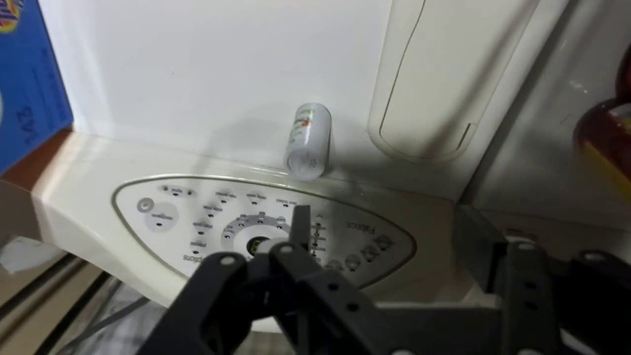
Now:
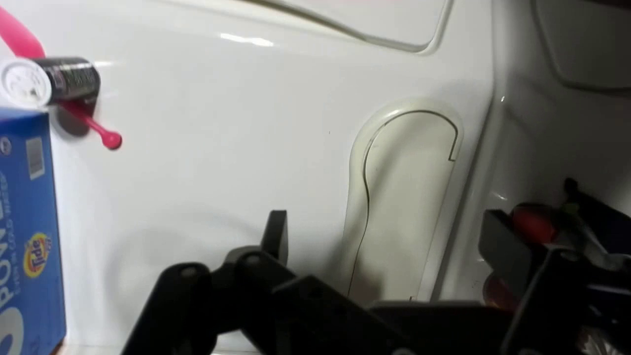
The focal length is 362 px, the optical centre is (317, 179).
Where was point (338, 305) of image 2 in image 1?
on the gripper
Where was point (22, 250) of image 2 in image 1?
out of view
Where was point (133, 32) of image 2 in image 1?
out of view
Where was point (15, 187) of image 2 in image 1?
out of view
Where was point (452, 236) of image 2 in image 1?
[552, 40]
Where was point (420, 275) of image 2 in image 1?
[488, 97]
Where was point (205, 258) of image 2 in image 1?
[208, 43]
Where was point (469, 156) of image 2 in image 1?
out of view
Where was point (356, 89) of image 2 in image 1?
out of view
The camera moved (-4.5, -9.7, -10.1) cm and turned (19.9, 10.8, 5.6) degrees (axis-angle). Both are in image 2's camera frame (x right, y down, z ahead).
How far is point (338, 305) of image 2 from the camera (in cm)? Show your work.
Match in image 1: it moves with the camera, so can't triangulate
Depth by eye: about 8.7 cm
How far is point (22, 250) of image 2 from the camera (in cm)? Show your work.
Match in image 1: out of view, so can't triangulate
Depth by eye: about 36.7 cm
